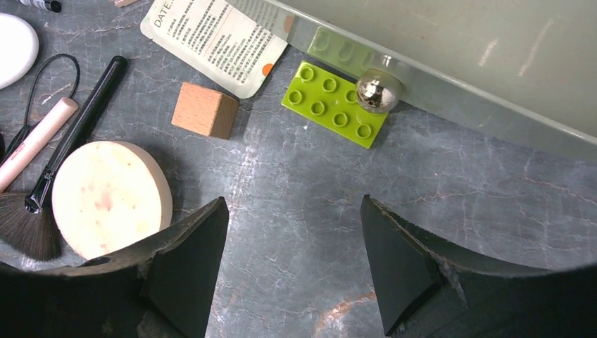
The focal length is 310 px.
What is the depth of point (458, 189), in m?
0.194
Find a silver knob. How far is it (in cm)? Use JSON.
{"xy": [378, 84], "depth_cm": 14.7}
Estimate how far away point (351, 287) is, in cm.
20.9
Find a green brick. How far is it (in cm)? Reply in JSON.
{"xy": [319, 96], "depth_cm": 19.1}
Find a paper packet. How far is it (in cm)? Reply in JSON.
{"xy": [202, 29], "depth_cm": 22.3}
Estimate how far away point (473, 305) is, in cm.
5.6
